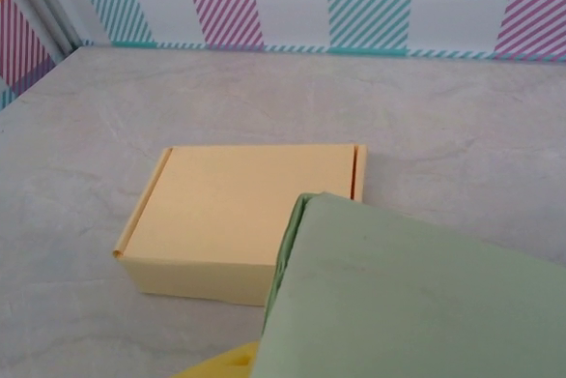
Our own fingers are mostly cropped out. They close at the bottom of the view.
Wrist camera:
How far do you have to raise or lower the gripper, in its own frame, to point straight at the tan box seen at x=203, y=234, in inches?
down by 1.5 in

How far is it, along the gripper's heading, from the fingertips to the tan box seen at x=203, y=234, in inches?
roughly 5.6 in

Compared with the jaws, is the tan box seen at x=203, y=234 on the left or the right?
left

